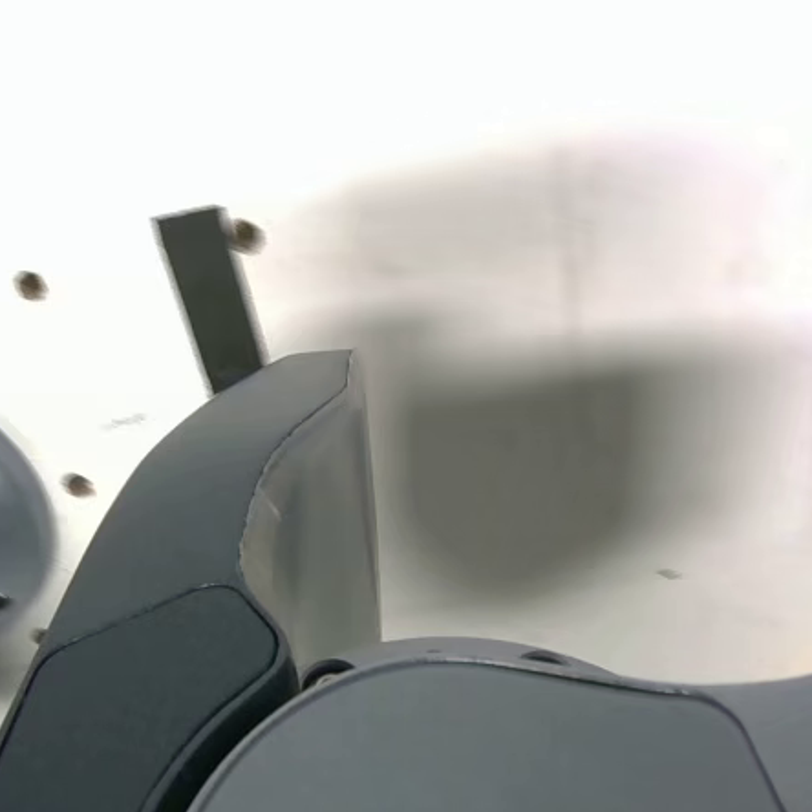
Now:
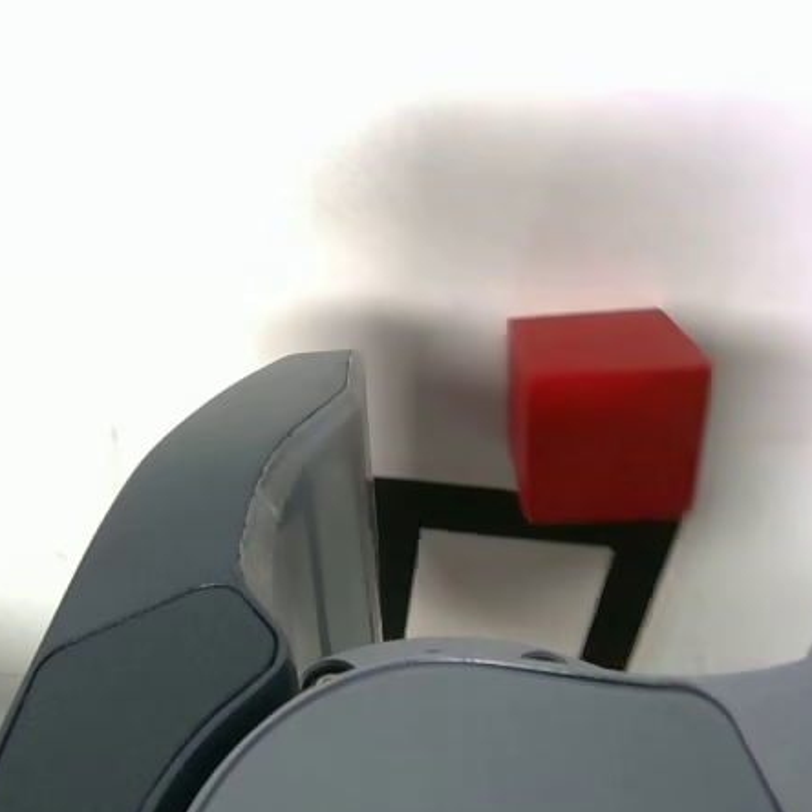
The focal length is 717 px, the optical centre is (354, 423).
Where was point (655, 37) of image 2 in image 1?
out of view
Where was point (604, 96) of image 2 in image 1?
out of view
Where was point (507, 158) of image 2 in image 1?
out of view
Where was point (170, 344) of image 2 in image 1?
[635, 133]
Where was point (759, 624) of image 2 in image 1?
out of view
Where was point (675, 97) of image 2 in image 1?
out of view
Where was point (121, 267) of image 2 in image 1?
[581, 54]
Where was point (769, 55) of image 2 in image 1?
out of view
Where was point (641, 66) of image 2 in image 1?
out of view
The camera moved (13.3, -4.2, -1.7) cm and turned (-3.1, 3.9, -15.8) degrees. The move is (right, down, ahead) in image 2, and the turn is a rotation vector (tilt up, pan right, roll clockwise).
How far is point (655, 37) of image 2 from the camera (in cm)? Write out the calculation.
Match in image 1: out of view, so can't triangulate
Estimated depth ≈ 15.9 cm
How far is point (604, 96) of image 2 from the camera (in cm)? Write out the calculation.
Match in image 1: out of view, so can't triangulate
Estimated depth ≈ 16.6 cm
